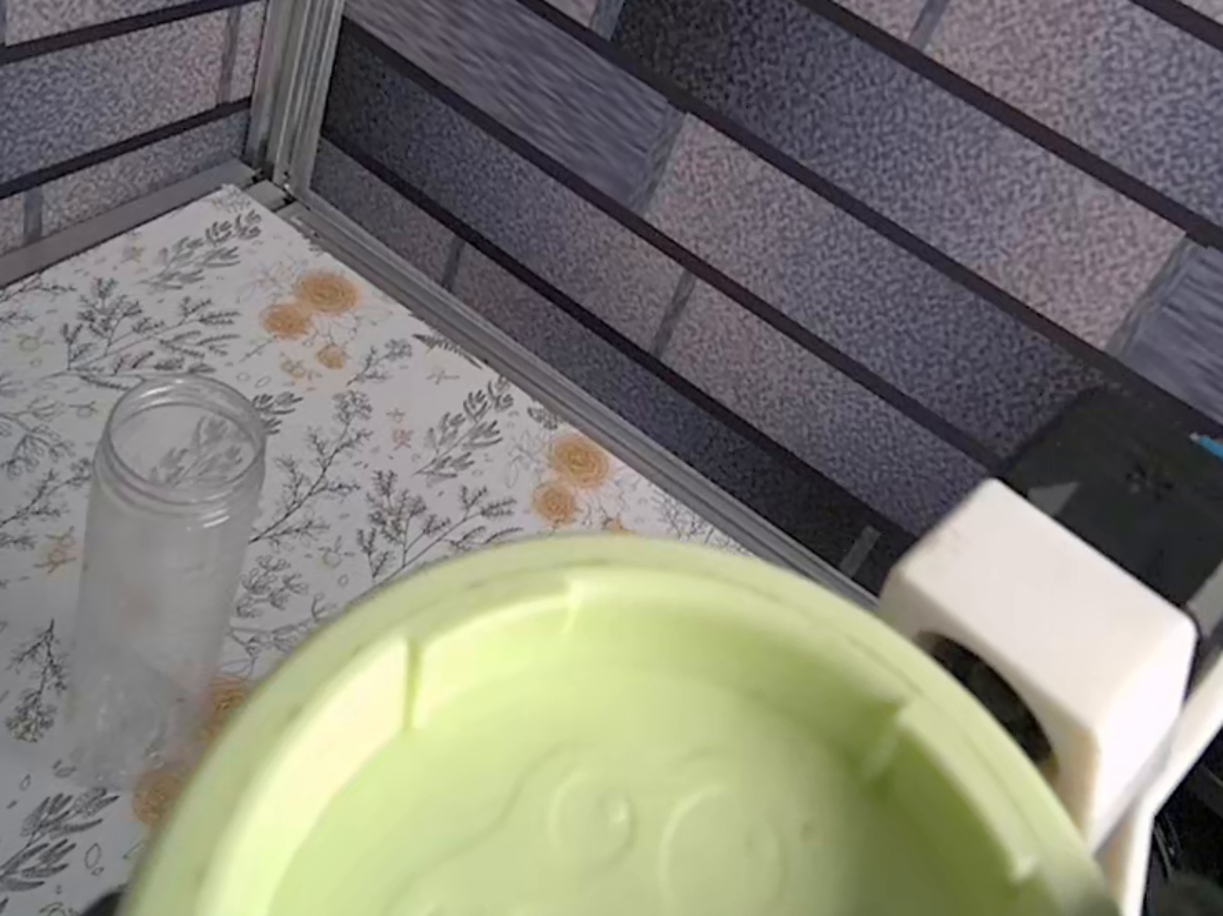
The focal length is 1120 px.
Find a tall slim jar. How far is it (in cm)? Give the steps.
Location: (184, 438)
Endpoints: (82, 567), (231, 599)
Size in the image = sqrt((231 - 82)^2 + (599 - 567)^2) = 152 px
Real size: about 5.2 cm
Distance = focal length * real size / size in the image = 1120 * 5.2 / 152 = 38.3 cm
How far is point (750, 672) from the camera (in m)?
0.097
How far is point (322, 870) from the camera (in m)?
0.085
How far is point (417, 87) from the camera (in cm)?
79.9
